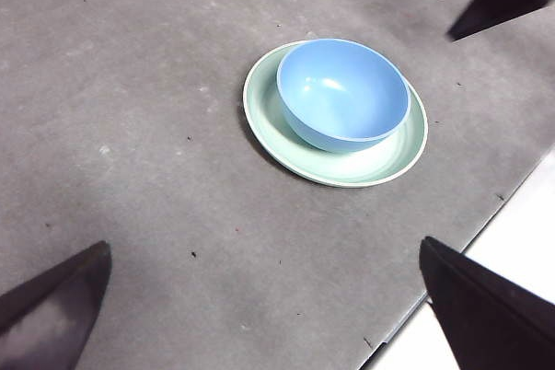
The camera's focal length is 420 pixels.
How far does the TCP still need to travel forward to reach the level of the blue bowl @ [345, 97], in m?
Around 0.361 m forward.
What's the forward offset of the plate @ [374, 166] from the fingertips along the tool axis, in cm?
Roughly 29.4 cm ahead of the tips.
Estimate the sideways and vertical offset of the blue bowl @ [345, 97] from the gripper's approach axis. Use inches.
It's 3.5 in right and 1.5 in down.
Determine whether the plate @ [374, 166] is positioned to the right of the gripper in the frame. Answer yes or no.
yes
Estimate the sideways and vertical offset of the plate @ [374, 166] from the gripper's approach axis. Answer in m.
Move 0.109 m right and 0.095 m down.
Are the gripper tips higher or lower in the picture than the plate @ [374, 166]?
In the picture, the gripper tips appear lower than the plate @ [374, 166].
